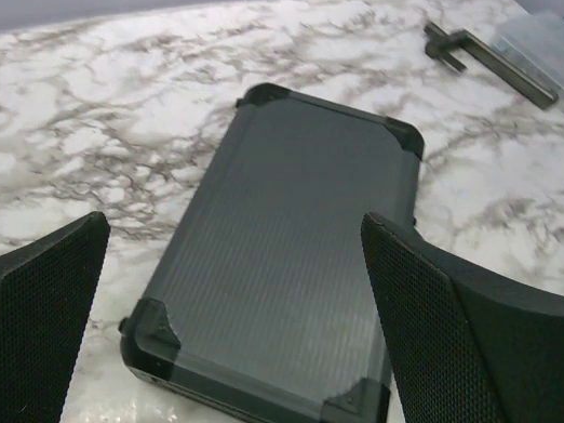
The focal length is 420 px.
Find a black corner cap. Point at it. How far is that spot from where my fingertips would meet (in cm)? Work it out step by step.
Where the fingertips would meet: pixel (233, 222), depth ≈ 14.9 cm
Black corner cap: pixel (363, 404), depth ≈ 30.2 cm
Forward = object depth − fingertip depth = 30.2 − 14.9 = 15.3 cm
Right of the fingertips ≈ 8.6 cm
Down from the fingertips ≈ 15.1 cm
Total distance = √(forward² + right² + down²) = √(15.3² + 8.6² + 15.1²) = 23.2 cm
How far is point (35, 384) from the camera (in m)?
0.10
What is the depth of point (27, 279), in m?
0.10
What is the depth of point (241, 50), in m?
0.68
